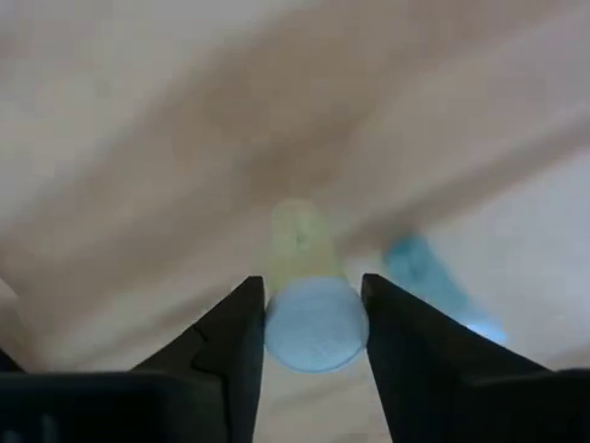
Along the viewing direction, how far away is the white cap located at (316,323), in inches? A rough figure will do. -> 4
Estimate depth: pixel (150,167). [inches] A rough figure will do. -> 6
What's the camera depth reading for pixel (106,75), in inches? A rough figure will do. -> 6
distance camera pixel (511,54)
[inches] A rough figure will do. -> 6
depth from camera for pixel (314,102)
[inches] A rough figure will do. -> 6
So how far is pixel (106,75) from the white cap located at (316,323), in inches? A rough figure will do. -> 5
